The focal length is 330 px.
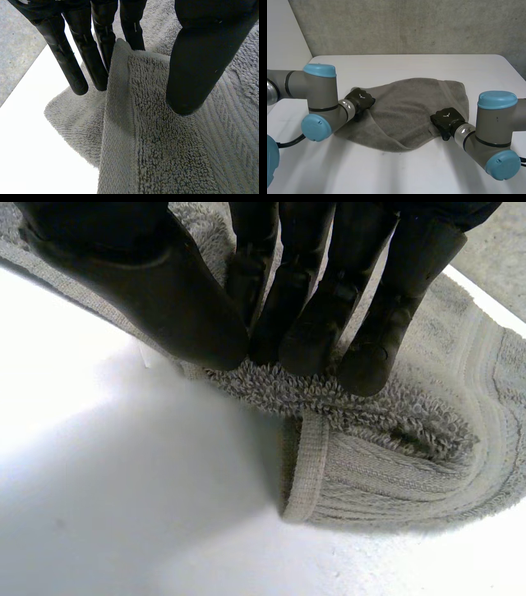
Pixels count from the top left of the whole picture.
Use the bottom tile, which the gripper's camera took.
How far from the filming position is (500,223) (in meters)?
0.509

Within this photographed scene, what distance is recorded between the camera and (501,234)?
0.512m

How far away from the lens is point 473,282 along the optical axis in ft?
1.815

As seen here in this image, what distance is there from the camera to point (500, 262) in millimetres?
522
